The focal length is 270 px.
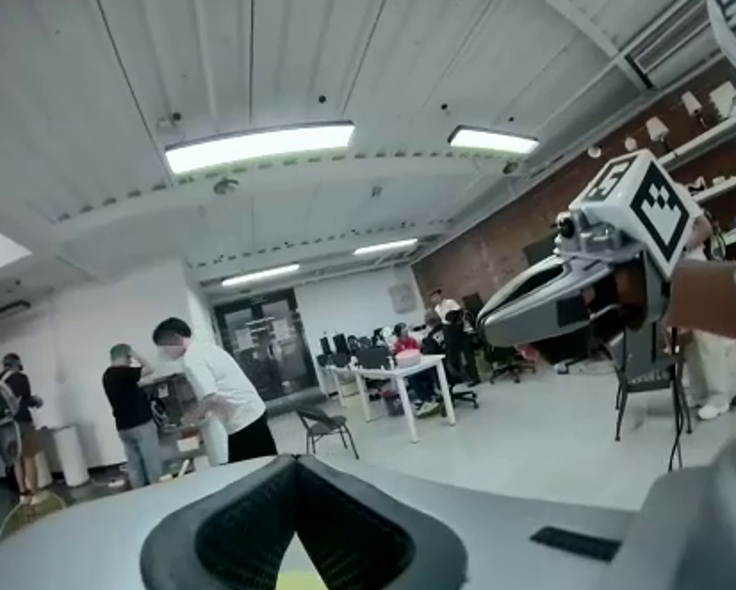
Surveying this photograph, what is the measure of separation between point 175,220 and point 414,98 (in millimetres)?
2516

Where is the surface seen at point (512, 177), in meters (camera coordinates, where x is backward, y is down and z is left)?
(-4.087, -1.817, -2.299)

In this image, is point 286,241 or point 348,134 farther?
point 286,241

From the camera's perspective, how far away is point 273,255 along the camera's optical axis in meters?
4.04

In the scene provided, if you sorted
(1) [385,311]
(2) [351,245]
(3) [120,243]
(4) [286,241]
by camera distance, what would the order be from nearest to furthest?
(3) [120,243]
(4) [286,241]
(2) [351,245]
(1) [385,311]

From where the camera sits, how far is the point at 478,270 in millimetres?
5139

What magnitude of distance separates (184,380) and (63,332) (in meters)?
1.82

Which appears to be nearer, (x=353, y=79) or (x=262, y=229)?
(x=353, y=79)

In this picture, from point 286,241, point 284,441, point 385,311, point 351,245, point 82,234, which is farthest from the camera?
point 385,311

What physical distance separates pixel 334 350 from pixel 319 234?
2.15m

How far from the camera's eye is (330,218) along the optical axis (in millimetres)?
3774

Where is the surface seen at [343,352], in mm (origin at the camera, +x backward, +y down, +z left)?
(-4153, 888, 370)

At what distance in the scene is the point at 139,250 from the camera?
7.924 feet

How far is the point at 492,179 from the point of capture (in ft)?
13.85

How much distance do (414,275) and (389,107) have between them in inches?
167.96

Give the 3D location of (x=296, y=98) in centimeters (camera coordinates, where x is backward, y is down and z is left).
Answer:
(-166.1, -139.8, 42.0)

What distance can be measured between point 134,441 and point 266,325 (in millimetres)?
3261

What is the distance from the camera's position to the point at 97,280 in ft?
7.53

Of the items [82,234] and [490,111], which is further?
[490,111]

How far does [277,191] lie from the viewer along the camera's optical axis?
2.64 m

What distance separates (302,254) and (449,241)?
3036 mm

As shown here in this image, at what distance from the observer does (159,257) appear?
8.941 feet

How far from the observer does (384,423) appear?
328.5 cm
